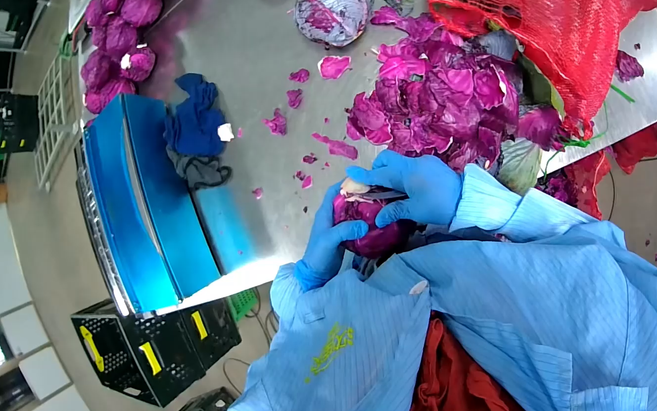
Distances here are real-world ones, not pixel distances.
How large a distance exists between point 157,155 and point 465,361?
0.739 metres

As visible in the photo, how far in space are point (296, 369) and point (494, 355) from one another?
19.4cm

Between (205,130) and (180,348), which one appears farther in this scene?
(180,348)

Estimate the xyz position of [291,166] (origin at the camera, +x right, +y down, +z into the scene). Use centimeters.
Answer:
(-7.4, -7.9, 60.5)

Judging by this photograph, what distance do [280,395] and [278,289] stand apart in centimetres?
18.9

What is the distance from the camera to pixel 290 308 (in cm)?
39.0

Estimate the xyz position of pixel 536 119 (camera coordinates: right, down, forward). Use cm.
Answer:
(35.2, -14.8, 41.4)

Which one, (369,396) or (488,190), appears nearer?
(369,396)

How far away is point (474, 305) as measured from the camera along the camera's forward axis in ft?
0.700

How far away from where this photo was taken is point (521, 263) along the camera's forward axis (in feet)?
0.781

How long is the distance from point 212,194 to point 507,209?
0.599 meters

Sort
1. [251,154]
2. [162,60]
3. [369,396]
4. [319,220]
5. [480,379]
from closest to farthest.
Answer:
1. [480,379]
2. [369,396]
3. [319,220]
4. [251,154]
5. [162,60]

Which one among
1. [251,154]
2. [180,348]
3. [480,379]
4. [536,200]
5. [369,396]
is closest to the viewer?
[480,379]

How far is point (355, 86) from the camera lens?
0.547m

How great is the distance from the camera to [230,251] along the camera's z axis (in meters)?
0.680

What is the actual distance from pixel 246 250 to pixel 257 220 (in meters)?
0.078

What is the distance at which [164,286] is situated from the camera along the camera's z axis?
0.544m

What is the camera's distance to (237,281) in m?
0.692

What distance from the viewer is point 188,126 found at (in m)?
0.631

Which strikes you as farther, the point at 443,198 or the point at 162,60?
the point at 162,60

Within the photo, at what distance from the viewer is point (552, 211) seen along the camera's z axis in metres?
0.290

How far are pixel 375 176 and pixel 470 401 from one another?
260mm

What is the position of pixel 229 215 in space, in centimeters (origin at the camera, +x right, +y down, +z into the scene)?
(-22.6, 2.2, 66.7)
